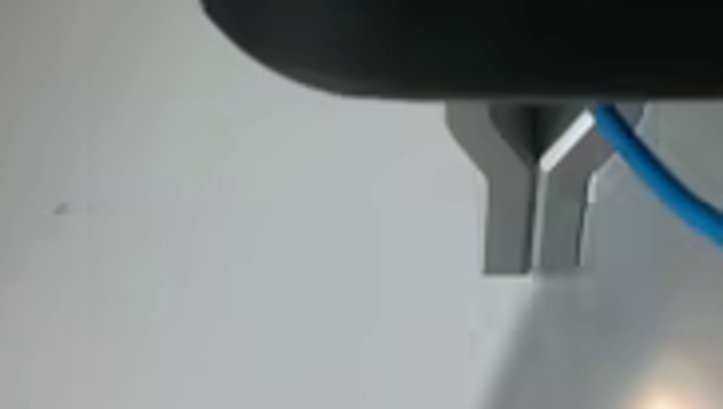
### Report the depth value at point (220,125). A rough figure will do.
~0.30m.

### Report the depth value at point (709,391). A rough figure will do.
~0.21m.

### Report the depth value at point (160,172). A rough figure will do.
~0.30m.

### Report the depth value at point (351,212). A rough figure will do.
~0.27m.

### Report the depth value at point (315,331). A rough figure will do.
~0.26m.

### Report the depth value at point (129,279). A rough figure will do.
~0.29m.

